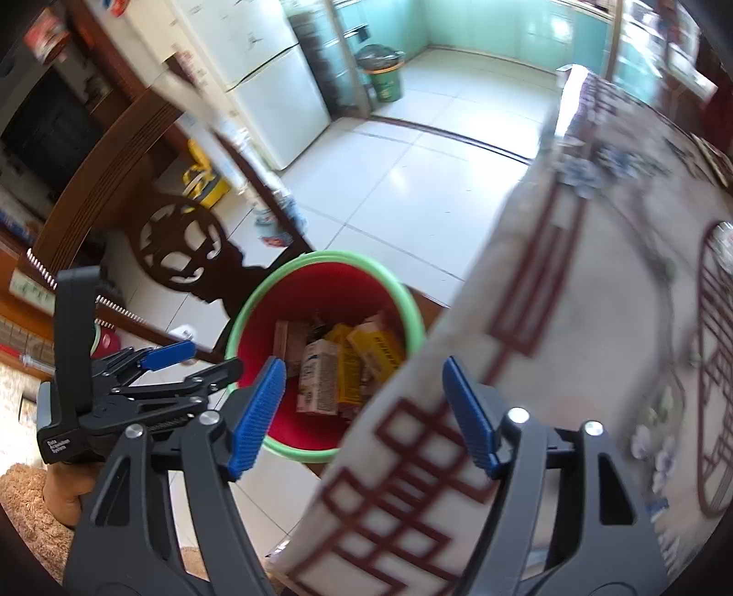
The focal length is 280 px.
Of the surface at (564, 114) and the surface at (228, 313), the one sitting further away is the surface at (228, 313).
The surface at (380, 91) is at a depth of 1.50 metres.
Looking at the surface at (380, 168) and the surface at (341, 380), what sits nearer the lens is the surface at (341, 380).
